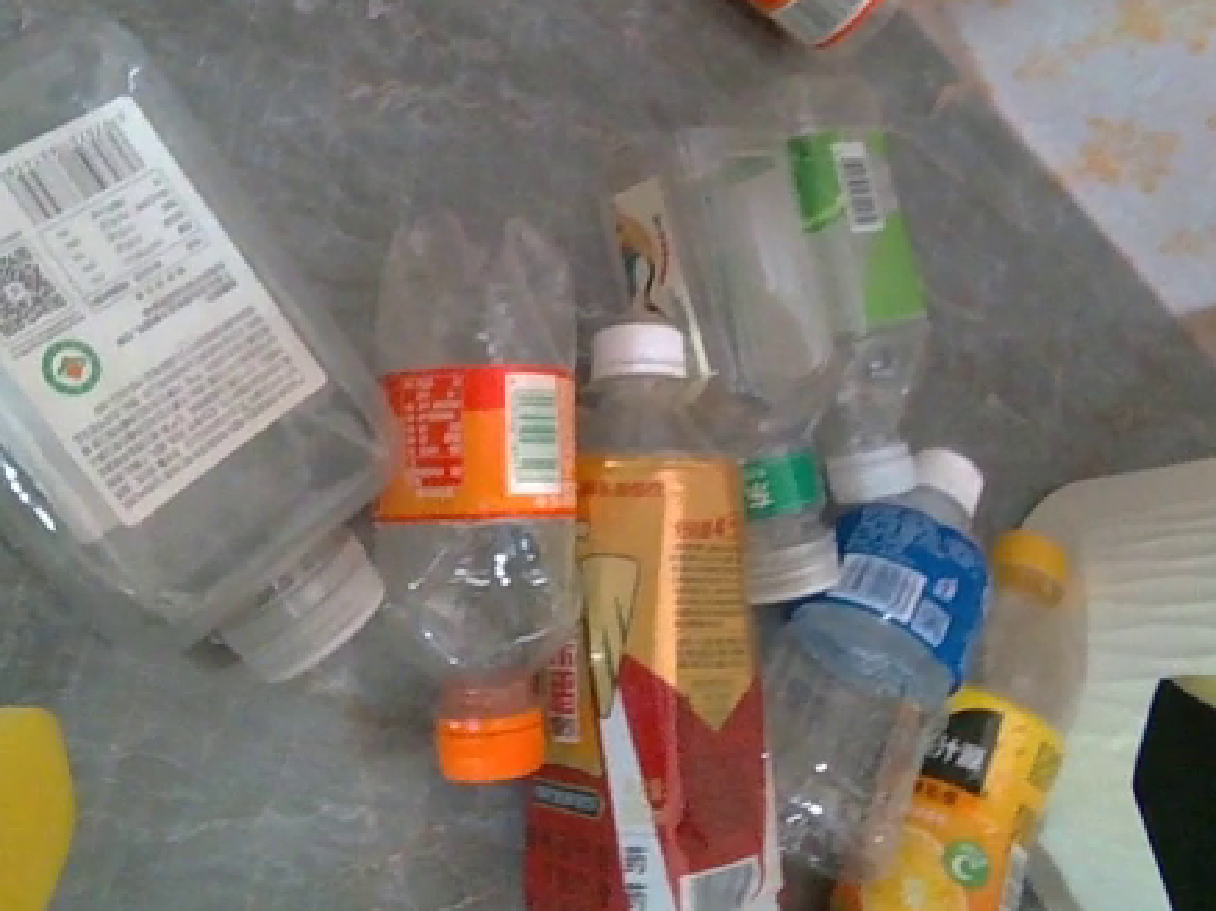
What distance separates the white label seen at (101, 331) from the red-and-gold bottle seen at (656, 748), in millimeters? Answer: about 180 millimeters
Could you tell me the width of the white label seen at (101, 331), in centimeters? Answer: about 5.9 centimeters
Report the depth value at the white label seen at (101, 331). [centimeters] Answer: about 24.7 centimeters
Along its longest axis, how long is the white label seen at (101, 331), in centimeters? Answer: about 8.4 centimeters
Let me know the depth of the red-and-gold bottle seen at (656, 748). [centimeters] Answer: about 29.8 centimeters
